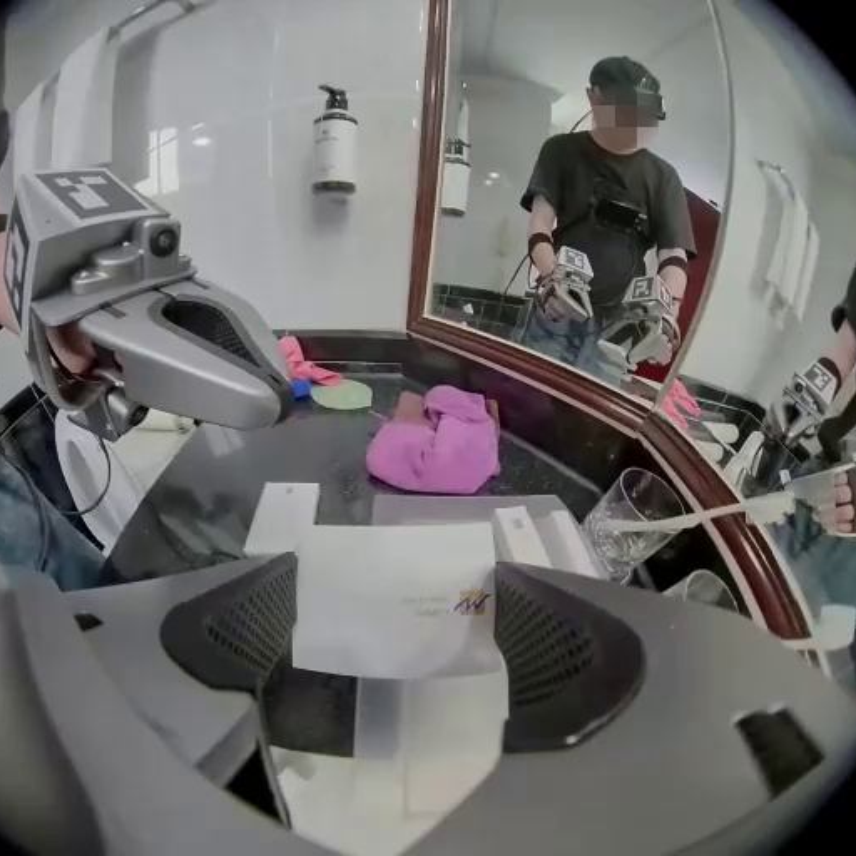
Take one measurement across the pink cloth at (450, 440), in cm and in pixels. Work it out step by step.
True size ≈ 15.8 cm
Opposite edges: (373, 440), (497, 440)
Size in the image = 497 − 373 = 124 px
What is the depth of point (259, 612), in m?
0.063
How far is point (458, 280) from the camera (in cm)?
34.3
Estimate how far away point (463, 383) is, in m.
0.401
